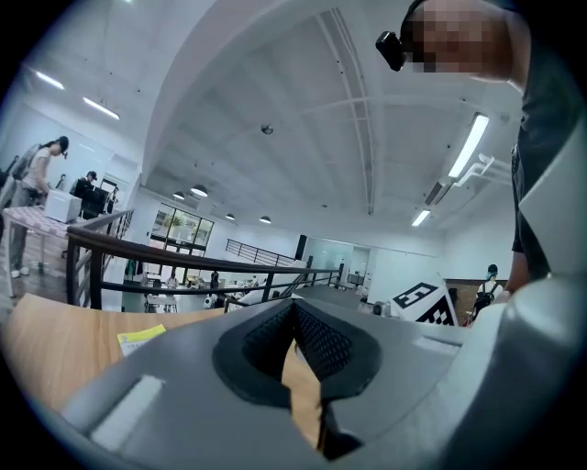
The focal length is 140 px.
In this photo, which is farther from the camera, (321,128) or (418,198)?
(418,198)

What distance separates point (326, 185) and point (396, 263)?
3.965 metres

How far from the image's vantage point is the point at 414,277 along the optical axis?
13.192 feet

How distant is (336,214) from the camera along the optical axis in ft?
18.836

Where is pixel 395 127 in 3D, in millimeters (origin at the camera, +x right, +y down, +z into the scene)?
(1679, -1705, 1623)

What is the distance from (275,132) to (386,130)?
7.231 ft

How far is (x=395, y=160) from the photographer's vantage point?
2.303m

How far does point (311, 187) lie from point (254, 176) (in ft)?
6.972

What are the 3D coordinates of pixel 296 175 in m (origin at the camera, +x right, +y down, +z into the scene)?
(0.123, -1.778, 4.233)

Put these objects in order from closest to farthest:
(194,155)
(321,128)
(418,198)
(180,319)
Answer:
(180,319) < (321,128) < (418,198) < (194,155)

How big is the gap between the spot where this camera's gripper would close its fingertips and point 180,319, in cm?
74.6

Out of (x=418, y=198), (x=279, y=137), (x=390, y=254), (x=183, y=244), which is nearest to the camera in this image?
(x=279, y=137)

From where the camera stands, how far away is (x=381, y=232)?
16.015 ft

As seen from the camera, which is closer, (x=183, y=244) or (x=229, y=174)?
(x=229, y=174)

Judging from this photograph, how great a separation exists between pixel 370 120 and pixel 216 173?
17.872 ft

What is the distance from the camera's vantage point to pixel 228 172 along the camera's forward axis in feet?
15.542

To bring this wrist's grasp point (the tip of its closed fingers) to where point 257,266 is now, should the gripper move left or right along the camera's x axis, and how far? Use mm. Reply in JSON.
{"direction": "left", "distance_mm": 356}

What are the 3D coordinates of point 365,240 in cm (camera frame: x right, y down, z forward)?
(288.5, 38.0, 512.1)

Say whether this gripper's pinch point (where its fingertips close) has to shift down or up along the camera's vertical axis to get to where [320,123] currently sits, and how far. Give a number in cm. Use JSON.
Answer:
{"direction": "up", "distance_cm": 208.5}

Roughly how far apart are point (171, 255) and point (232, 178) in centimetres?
537.4

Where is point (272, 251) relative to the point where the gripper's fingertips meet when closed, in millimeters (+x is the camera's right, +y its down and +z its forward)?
(-913, 878, 6065)

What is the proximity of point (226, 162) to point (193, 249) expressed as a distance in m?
4.387

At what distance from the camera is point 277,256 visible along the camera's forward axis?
6.109 meters

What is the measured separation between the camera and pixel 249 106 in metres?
2.038

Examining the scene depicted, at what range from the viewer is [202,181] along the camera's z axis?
5.677m

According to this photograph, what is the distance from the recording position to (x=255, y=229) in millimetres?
6404

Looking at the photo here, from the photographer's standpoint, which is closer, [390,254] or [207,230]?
[390,254]
